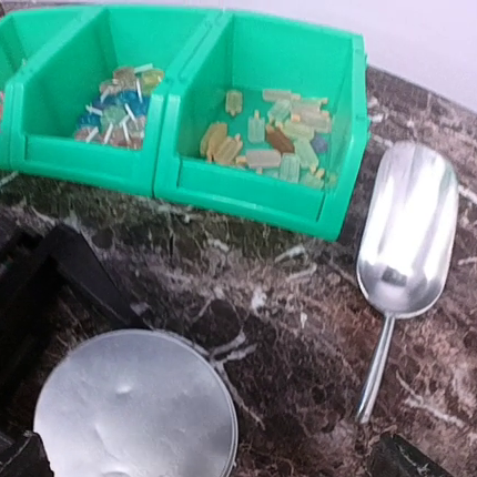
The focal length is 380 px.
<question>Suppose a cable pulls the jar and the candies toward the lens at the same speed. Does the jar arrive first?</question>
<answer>yes</answer>
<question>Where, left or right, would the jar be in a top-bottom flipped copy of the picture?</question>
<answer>left</answer>
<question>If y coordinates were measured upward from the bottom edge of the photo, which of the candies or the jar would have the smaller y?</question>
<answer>the jar</answer>
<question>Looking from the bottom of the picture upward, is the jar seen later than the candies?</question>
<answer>no</answer>
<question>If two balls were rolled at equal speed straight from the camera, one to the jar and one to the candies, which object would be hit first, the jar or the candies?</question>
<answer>the jar</answer>
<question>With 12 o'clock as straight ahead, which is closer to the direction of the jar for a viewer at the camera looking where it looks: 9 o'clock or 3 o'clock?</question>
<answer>9 o'clock</answer>
